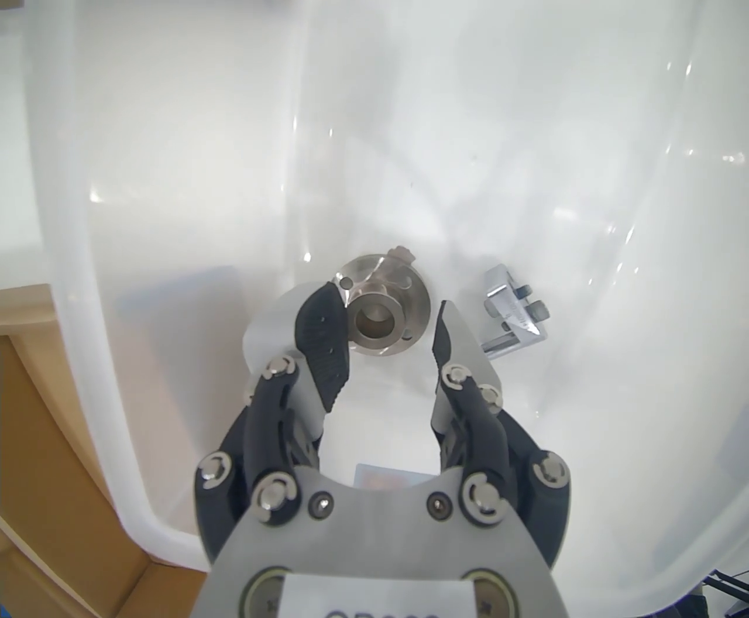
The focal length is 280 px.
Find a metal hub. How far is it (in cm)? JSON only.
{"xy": [386, 297], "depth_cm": 13.4}
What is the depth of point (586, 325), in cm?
15.2
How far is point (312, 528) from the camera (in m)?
0.056
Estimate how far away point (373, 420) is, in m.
0.186
